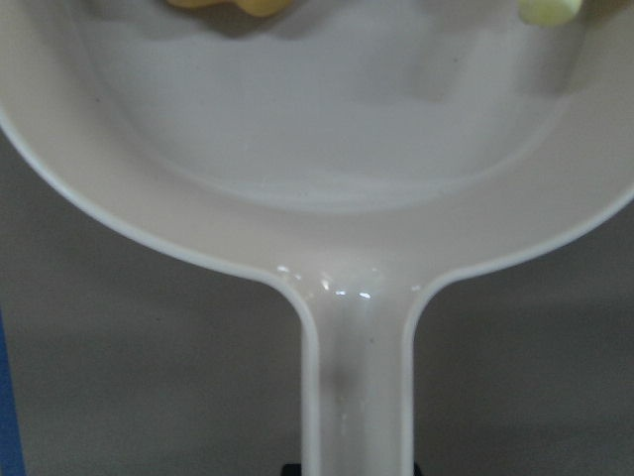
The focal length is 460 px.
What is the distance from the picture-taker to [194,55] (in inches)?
6.58

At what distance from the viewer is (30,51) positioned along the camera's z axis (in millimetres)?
143

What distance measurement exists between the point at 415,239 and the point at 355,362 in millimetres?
49

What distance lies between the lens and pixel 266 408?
0.694 ft

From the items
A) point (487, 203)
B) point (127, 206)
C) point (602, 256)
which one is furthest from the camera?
point (602, 256)

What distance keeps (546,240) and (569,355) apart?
0.360 ft

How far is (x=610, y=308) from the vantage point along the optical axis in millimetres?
221

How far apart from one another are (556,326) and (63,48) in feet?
0.77

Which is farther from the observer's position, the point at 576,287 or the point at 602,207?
the point at 576,287

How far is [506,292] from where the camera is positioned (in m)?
0.21

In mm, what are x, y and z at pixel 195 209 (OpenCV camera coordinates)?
(-41, -10, 155)

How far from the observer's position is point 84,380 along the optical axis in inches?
7.82

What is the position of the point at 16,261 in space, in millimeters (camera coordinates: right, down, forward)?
(-121, 8, 184)

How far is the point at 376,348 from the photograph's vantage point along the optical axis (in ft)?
0.47

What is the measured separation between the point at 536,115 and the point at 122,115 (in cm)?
16.1

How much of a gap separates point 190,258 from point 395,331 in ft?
0.22

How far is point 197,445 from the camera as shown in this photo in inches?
8.35

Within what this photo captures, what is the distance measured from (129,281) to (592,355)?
22.0 centimetres

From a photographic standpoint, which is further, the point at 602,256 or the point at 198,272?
the point at 602,256

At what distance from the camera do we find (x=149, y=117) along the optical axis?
16.9cm

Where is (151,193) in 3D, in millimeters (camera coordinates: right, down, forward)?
(-54, -15, 150)

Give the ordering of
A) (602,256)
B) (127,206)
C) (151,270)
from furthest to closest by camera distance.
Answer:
(602,256)
(151,270)
(127,206)

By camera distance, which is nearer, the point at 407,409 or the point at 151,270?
the point at 407,409
